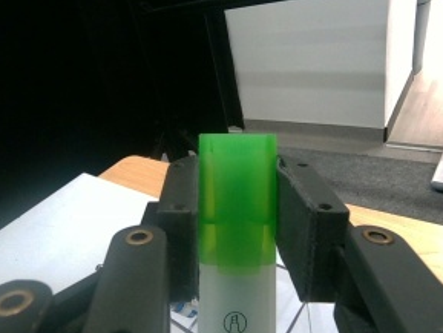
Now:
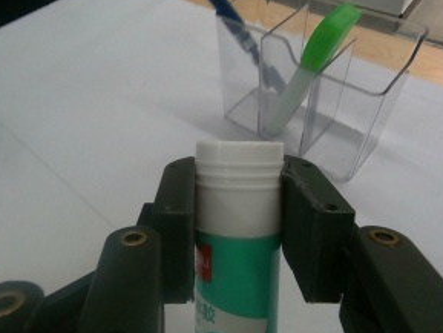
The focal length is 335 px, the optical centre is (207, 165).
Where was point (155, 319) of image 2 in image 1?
on the gripper
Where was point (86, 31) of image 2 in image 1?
[49, 248]
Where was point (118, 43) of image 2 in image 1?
[78, 263]
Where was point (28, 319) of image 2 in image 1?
on the gripper
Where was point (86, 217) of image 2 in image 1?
out of view
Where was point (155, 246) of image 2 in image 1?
on the gripper
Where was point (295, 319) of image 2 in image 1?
out of view
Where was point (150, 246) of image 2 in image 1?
on the gripper
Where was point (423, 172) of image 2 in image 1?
out of view
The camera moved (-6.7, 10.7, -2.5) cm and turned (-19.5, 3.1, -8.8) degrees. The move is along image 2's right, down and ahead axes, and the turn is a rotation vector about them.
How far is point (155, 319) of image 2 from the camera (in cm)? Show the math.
Match in image 1: it moves with the camera, so can't triangulate
Estimated depth ~ 5.1 cm
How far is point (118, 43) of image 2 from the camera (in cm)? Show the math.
Match in image 1: (78, 263)
Lens distortion: small
With the camera's turn undone = (78, 263) rotated by (19.5, -3.1, 8.8) degrees = (56, 126)
Parallax in y = 126 - 43 = 83 px
Pixels from centre = 126 - 165 = -39 px
Depth = (focal length * move down - pixels from centre * move ahead) / parallax = (335 * 10.7 - (-39) * (-2.5)) / 83 = (3584.5 - 97.5) / 83 = 3487 / 83 = 42.0 cm
